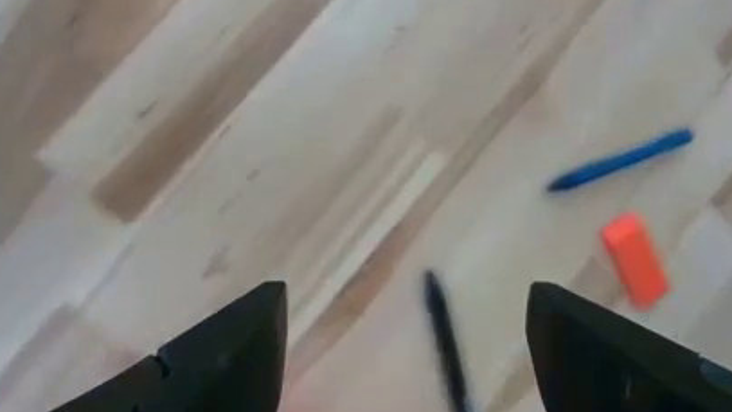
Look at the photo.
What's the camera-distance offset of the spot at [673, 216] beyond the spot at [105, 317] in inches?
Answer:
Subtracting the depth of the spot at [105, 317] from that of the spot at [673, 216] gives 3.0 inches.
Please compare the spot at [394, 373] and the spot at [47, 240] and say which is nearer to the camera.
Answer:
Of the two, the spot at [394, 373] and the spot at [47, 240], the one nearest the camera is the spot at [47, 240].
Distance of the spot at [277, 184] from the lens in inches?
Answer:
Along the camera's viewing axis, the spot at [277, 184] is 10.0 inches out.
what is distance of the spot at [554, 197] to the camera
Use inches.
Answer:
The distance between the lens and the spot at [554, 197] is 11.6 inches.
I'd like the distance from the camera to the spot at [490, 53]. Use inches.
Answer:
Along the camera's viewing axis, the spot at [490, 53] is 10.9 inches out.
